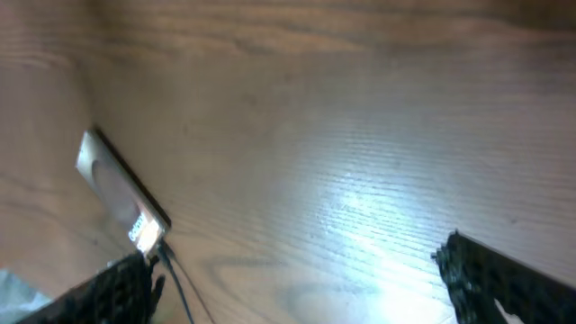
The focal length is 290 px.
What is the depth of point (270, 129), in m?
0.238
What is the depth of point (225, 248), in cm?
29.8
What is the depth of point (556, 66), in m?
0.148
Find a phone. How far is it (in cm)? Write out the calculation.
Location: (132, 206)
Edges: (82, 138), (158, 241)
Span in pixels = sqrt((158 - 82)^2 + (241 - 138)^2) = 128 px
True span ≈ 16.0 cm
Depth = focal length * true span / span in pixels = 290 * 16.0 / 128 = 36.2 cm
